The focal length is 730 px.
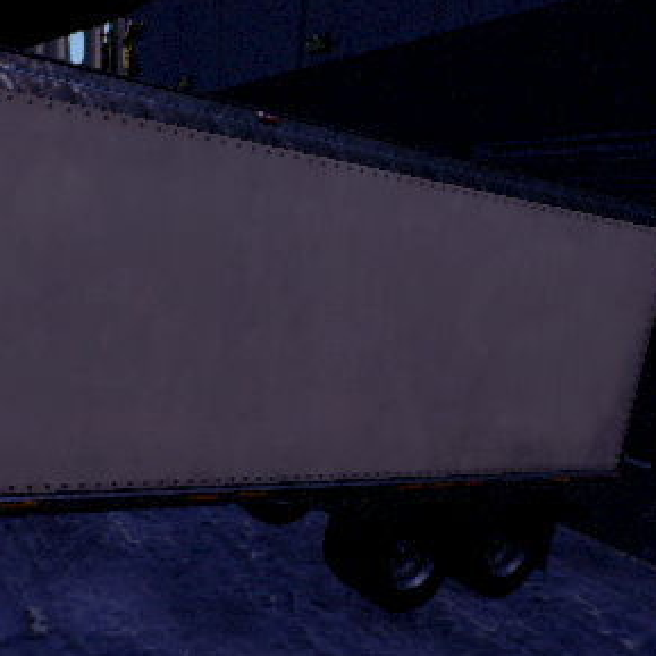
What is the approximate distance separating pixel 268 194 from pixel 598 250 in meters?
3.70

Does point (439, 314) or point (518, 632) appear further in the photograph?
point (518, 632)

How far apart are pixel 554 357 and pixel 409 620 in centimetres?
283

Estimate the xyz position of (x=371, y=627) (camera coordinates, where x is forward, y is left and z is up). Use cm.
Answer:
(652, -34, -268)

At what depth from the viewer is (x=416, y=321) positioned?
6289 millimetres

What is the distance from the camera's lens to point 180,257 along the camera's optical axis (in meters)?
4.86

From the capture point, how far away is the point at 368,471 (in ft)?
20.5

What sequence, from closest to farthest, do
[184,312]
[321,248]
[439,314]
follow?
[184,312], [321,248], [439,314]

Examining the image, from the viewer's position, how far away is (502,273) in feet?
22.3

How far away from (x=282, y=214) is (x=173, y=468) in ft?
6.53

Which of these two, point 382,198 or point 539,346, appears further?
point 539,346

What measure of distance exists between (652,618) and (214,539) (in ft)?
14.6

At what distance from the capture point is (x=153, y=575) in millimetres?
6660

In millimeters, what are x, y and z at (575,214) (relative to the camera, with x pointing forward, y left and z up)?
(7242, -2127, 992)

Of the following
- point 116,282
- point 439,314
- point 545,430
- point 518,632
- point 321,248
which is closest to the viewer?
point 116,282

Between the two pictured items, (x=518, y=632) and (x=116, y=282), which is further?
(x=518, y=632)

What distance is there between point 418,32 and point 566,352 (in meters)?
5.75

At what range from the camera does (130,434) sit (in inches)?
190

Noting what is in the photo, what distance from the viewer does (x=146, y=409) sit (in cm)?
488

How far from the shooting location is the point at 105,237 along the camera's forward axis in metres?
4.51

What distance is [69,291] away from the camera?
14.5 feet

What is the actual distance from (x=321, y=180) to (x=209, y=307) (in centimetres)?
126

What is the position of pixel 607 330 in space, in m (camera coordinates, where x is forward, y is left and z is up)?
(7.86, -2.62, -0.06)
